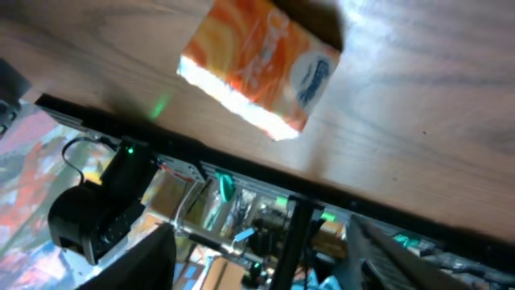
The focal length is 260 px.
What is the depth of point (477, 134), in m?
0.158
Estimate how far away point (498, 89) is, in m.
0.129
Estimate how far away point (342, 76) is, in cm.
16.0
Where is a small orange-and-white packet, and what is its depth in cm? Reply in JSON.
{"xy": [257, 68], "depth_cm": 11.7}
